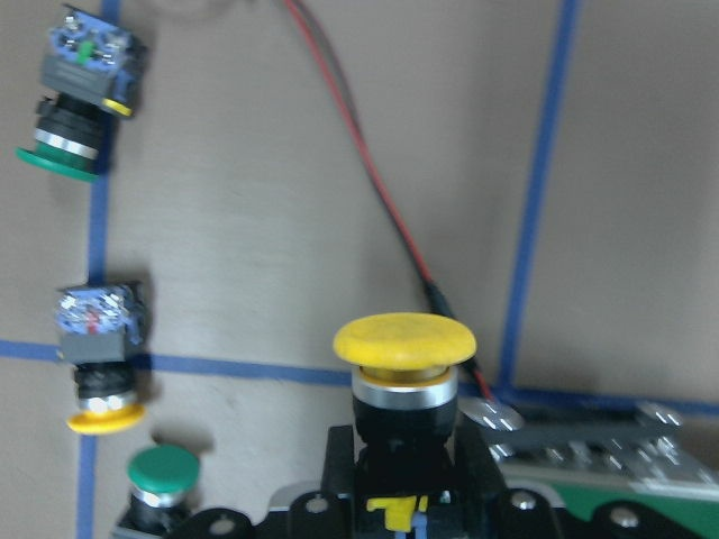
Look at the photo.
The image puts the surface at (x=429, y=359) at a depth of 13.4 cm.
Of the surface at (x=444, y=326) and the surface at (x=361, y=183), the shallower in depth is the surface at (x=444, y=326).
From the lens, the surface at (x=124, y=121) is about 28.1 cm away.
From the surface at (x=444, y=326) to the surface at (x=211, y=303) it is 18.4 cm.
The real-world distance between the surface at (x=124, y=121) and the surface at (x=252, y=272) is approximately 10.6 cm.
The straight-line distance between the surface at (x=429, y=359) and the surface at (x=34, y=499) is 29.9 cm.
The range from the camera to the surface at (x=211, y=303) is 29.6 cm.
